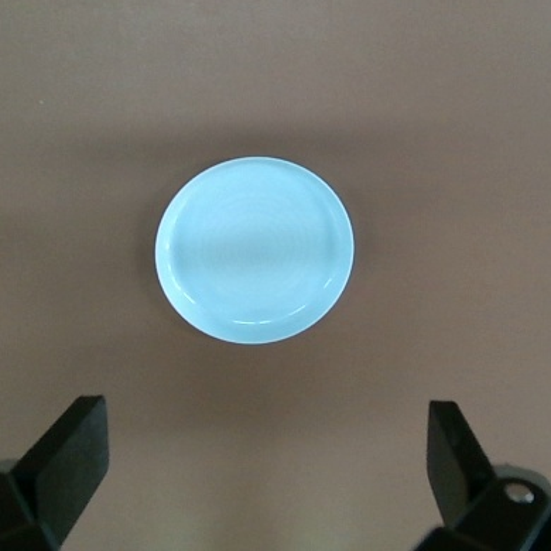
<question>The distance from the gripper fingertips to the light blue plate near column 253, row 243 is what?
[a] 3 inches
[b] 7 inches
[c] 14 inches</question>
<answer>[c] 14 inches</answer>
